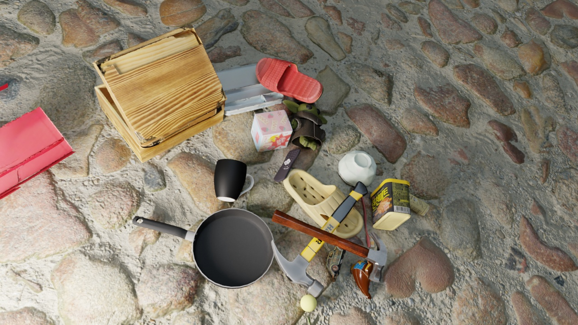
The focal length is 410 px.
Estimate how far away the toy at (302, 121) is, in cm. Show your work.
Endpoints: (306, 102), (306, 148)
Real span: about 13.8 cm
Span in the image = 148 - 102 = 46 px
Depth = focal length * real span / span in the image = 410 * 13.8 / 46 = 123.0 cm
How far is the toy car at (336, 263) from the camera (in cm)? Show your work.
Endpoints: (342, 249), (332, 281)
Real span: about 8.7 cm
Span in the image = sqrt((342 - 332)^2 + (281 - 249)^2) = 34 px
Depth = focal length * real span / span in the image = 410 * 8.7 / 34 = 104.9 cm
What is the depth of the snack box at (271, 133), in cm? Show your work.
Endpoints: (272, 111), (272, 150)
Real span: about 11.4 cm
Span in the image = 150 - 111 = 39 px
Depth = focal length * real span / span in the image = 410 * 11.4 / 39 = 119.8 cm
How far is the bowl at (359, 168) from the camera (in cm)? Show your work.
Endpoints: (337, 168), (376, 168)
Real span: about 11.5 cm
Span in the image = 376 - 337 = 39 px
Depth = focal length * real span / span in the image = 410 * 11.5 / 39 = 120.9 cm
